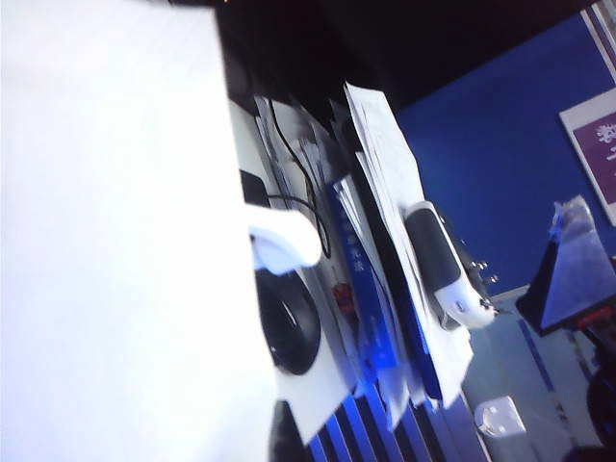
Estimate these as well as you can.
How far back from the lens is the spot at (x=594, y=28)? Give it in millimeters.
622 millimetres.
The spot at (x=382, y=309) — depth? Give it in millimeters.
494 millimetres.
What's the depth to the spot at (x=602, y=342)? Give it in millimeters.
232 millimetres.
